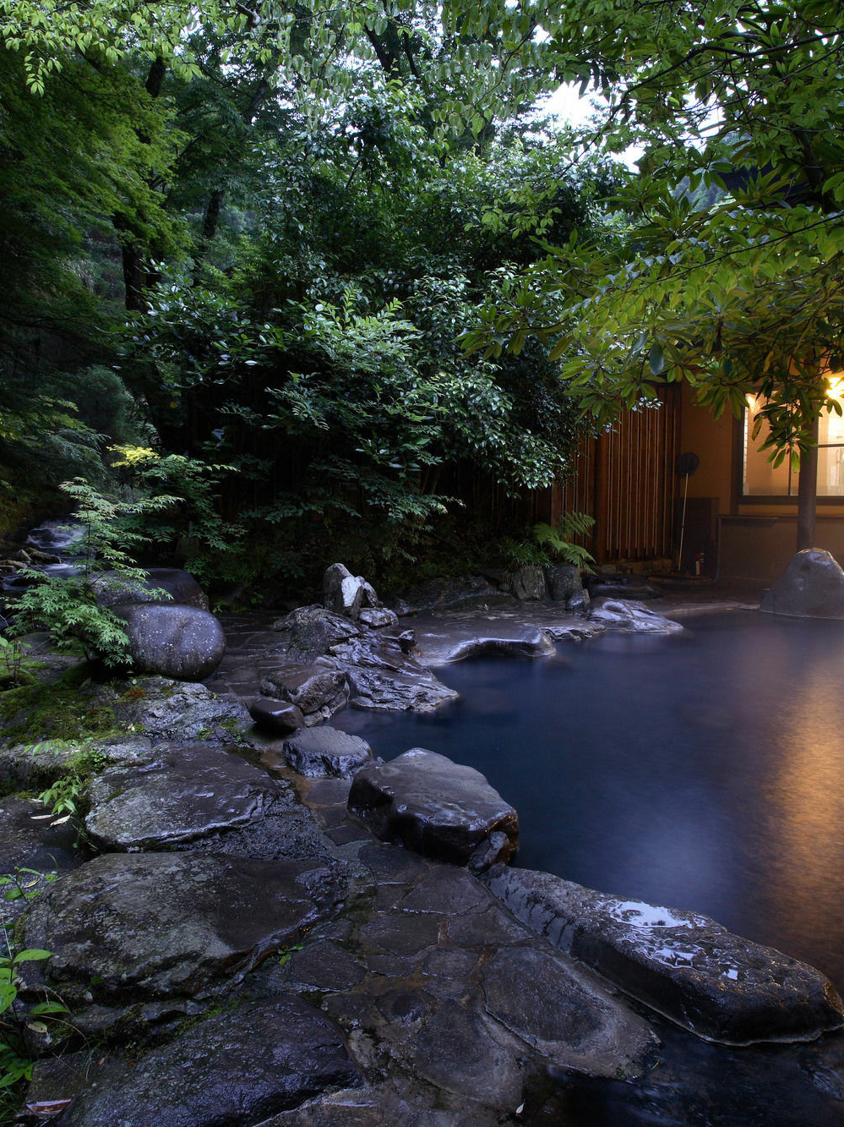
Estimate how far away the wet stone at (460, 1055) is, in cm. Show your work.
Endpoints: (414, 1035), (522, 1090)
Actual span ≈ 32.6 cm
Span in the image = √((522 - 414)² + (1090 - 1035)²) = 121 px
Focal length ≈ 680 px
Depth = focal length · actual span / span in the image = 680 · 32.6 / 121 = 183.2 cm
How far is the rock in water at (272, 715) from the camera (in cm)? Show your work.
Endpoints: (248, 709), (305, 723)
Actual span ≈ 38.0 cm
Span in the image = √((305 - 248)² + (723 - 709)²) = 59 px
Depth = focal length · actual span / span in the image = 680 · 38.0 / 59 = 438.0 cm
